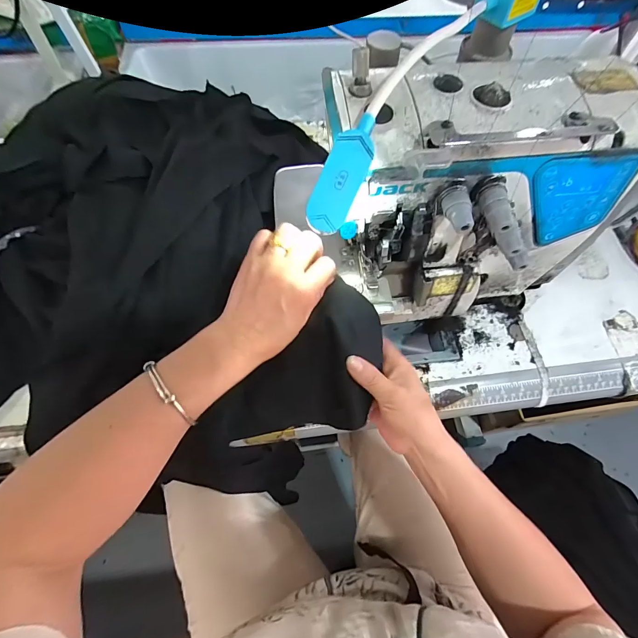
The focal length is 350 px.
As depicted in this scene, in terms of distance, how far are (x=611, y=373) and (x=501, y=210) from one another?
30.7cm

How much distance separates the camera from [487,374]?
16.41 inches

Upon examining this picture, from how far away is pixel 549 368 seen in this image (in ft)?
1.365

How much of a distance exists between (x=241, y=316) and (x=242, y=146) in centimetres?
28.0

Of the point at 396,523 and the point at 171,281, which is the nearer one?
the point at 171,281

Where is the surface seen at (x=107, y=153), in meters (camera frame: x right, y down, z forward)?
(-0.261, -0.206, 0.444)

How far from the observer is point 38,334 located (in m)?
0.366

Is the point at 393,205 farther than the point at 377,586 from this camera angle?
No

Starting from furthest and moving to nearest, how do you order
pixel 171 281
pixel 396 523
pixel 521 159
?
1. pixel 396 523
2. pixel 171 281
3. pixel 521 159

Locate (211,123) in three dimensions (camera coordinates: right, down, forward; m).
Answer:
(-0.150, -0.276, 0.494)

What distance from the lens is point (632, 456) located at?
1.124 m

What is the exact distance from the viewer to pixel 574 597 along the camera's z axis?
29.6 cm

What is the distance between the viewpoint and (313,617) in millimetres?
262

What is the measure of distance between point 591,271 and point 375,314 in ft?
1.180

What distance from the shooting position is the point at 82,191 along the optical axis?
1.309ft

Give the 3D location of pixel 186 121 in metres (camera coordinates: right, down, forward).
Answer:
(-0.184, -0.275, 0.491)

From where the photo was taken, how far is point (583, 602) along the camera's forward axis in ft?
0.975

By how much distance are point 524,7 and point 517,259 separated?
0.766 feet

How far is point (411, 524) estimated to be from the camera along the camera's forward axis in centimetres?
48.7

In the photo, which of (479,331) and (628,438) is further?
(628,438)

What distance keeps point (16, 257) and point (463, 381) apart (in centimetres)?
51.3

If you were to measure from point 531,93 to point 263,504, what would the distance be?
58.9cm

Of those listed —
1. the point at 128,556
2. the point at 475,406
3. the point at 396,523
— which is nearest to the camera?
the point at 475,406
